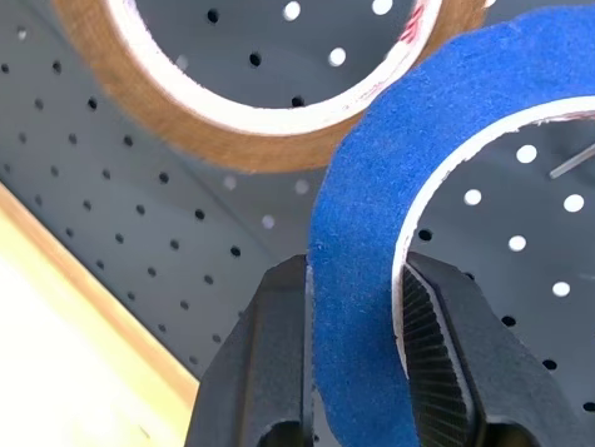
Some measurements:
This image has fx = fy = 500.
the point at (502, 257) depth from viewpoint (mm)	178
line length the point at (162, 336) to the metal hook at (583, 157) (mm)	226
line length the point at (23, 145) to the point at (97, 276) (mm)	80
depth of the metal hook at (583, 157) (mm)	155
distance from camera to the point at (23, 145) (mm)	264
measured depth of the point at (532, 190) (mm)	165
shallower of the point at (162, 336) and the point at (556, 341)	point at (556, 341)
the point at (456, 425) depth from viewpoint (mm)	63
